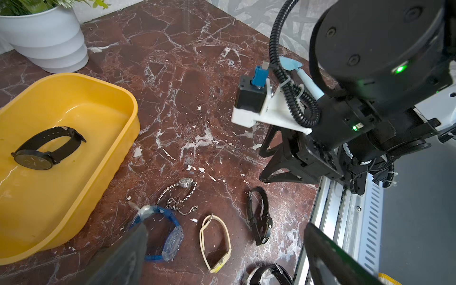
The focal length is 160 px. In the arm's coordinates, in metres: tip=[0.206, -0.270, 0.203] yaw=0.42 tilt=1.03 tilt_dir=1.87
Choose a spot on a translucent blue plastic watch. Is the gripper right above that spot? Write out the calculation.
Translucent blue plastic watch: at (172, 239)
Spot straight below the gripper: (204, 240)
Error right in the picture ≈ -0.046 m
Error up in the picture ≈ 0.000 m
Picture right, in the arm's axes = (cos(yaw), sin(yaw)) = (cos(0.42), sin(0.42)) = (0.913, 0.408)
Picture up, in the arm's axes = (-sin(yaw), cos(yaw)) = (-0.408, 0.913)
Move = error right * picture right + error up * picture up = -0.046 * (0.913, 0.408) + 0.000 * (-0.408, 0.913) = (-0.042, -0.019) m
New position = tip + move = (0.206, -0.270) + (-0.042, -0.019) = (0.164, -0.289) m
Length of the move = sqrt((-0.042)^2 + (-0.019)^2) = 0.046 m
Lined up (within 0.02 m)? 0.046 >= 0.02, so no
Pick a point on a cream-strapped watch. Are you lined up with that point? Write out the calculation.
Cream-strapped watch: at (217, 242)
Spot straight below the gripper: (204, 240)
Error right in the picture ≈ 0.022 m
Error up in the picture ≈ -0.003 m
Picture right, in the arm's axes = (cos(yaw), sin(yaw)) = (cos(0.42), sin(0.42)) = (0.913, 0.408)
Picture up, in the arm's axes = (-sin(yaw), cos(yaw)) = (-0.408, 0.913)
Move = error right * picture right + error up * picture up = 0.022 * (0.913, 0.408) + (-0.003) * (-0.408, 0.913) = (0.021, 0.006) m
New position = tip + move = (0.206, -0.270) + (0.021, 0.006) = (0.227, -0.264) m
Length of the move = sqrt(0.021^2 + 0.006^2) = 0.022 m
Lined up (within 0.02 m)? 0.022 >= 0.02, so no
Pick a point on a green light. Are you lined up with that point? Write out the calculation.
Green light: at (399, 69)
Spot straight below the gripper: (204, 240)
Error right in the picture ≈ 0.082 m
Error up in the picture ≈ 0.069 m
Picture right, in the arm's axes = (cos(yaw), sin(yaw)) = (cos(0.42), sin(0.42)) = (0.913, 0.408)
Picture up, in the arm's axes = (-sin(yaw), cos(yaw)) = (-0.408, 0.913)
Move = error right * picture right + error up * picture up = 0.082 * (0.913, 0.408) + 0.069 * (-0.408, 0.913) = (0.047, 0.096) m
New position = tip + move = (0.206, -0.270) + (0.047, 0.096) = (0.253, -0.174) m
Length of the move = sqrt(0.047^2 + 0.096^2) = 0.107 m
Lined up (within 0.02 m)? 0.107 >= 0.02, so no
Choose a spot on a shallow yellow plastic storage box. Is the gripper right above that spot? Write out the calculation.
Shallow yellow plastic storage box: at (116, 158)
Spot straight below the gripper: (204, 240)
Error right in the picture ≈ -0.148 m
Error up in the picture ≈ 0.103 m
Picture right, in the arm's axes = (cos(yaw), sin(yaw)) = (cos(0.42), sin(0.42)) = (0.913, 0.408)
Picture up, in the arm's axes = (-sin(yaw), cos(yaw)) = (-0.408, 0.913)
Move = error right * picture right + error up * picture up = -0.148 * (0.913, 0.408) + 0.103 * (-0.408, 0.913) = (-0.177, 0.034) m
New position = tip + move = (0.206, -0.270) + (-0.177, 0.034) = (0.029, -0.236) m
Length of the move = sqrt((-0.177)^2 + 0.034^2) = 0.180 m
Lined up (within 0.02 m)? 0.180 >= 0.02, so no
